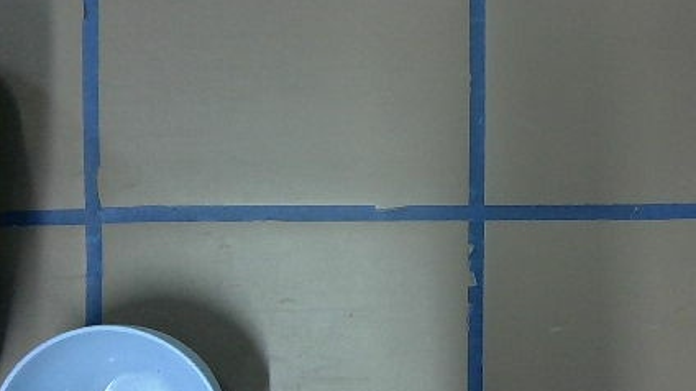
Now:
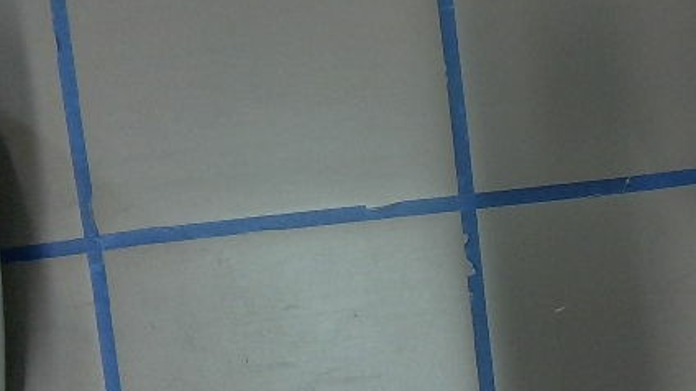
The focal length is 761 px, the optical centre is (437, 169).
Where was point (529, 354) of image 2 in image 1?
[521, 372]
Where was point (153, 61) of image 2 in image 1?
[179, 39]
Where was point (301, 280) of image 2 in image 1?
[301, 274]
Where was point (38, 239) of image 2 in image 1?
[37, 205]
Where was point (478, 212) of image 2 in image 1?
[486, 224]
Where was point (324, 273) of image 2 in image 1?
[325, 269]
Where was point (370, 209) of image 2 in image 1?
[379, 210]
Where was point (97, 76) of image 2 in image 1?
[120, 47]
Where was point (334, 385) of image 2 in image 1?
[321, 384]
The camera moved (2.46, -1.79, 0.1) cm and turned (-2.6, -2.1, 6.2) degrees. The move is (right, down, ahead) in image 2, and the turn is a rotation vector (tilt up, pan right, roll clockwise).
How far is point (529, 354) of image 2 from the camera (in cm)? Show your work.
Same point in image 1: (521, 372)
Lens distortion: small
Without the rotation = (521, 372) rotated by (2.6, 2.1, -6.2) degrees = (568, 325)
Disparity in x = 568 - 529 = 39 px
Pixels from centre = 568 - 437 = 131 px
Depth = (focal length * move right - pixels from centre * move ahead) / disparity = (761 * 2.46 - 131 * 0.1) / 39 = (1872.06 - 13.1) / 39 = 1858.96 / 39 = 47.7 cm
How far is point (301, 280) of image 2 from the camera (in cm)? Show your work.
Same point in image 1: (301, 274)
Lens distortion: small
Without the rotation = (301, 274) rotated by (2.6, 2.1, -6.2) degrees = (340, 251)
Disparity in x = 340 - 301 = 39 px
Pixels from centre = 340 - 437 = -97 px
Depth = (focal length * move right - pixels from centre * move ahead) / disparity = (761 * 2.46 - (-97) * 0.1) / 39 = (1872.06 - (-9.7)) / 39 = 1881.76 / 39 = 48.3 cm
